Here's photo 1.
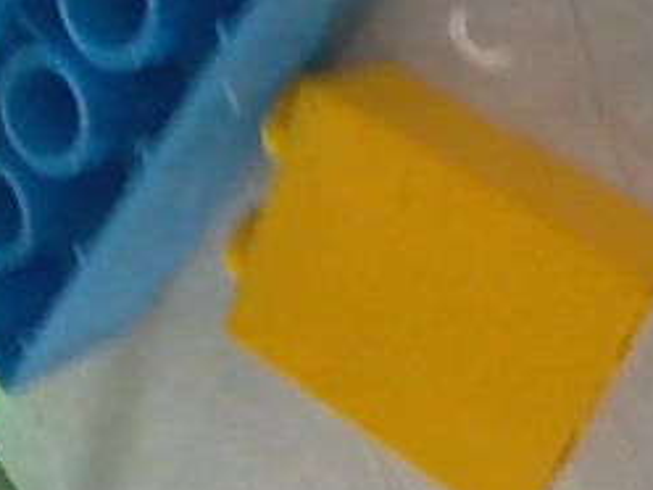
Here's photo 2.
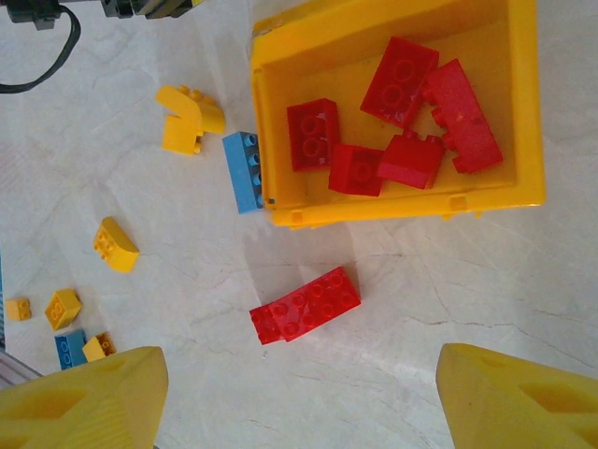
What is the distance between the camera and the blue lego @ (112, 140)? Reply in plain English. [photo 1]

The blue lego @ (112, 140) sits 11.1 cm from the camera.

